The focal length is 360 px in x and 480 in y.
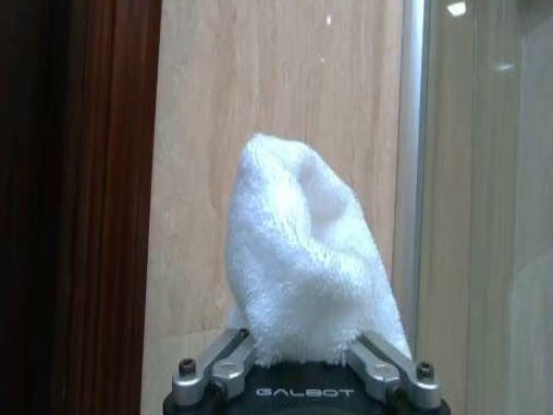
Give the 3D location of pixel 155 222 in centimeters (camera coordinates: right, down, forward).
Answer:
(-13.0, 1.2, 37.8)

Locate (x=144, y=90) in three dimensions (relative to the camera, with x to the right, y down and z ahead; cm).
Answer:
(-13.2, -8.7, 35.3)

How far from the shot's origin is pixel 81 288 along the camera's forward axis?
330mm

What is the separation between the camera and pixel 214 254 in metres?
0.428

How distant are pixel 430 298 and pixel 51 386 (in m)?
0.589

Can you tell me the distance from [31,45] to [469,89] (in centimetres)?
66.9

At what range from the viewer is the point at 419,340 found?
65.7 centimetres

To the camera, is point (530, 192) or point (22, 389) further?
point (530, 192)

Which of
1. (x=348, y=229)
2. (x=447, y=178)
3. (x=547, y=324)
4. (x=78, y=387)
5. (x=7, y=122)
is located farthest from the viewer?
(x=447, y=178)

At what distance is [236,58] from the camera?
0.445m

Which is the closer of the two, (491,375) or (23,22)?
(23,22)

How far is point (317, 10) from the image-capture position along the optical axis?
0.542 metres

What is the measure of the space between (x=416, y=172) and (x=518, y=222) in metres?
0.177

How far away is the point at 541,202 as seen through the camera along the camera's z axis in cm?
54.7

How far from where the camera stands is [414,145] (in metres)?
0.681

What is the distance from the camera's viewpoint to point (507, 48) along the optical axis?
1.973 feet

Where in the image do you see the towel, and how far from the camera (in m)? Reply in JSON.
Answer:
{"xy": [298, 259], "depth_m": 0.149}

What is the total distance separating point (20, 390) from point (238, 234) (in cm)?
37.0
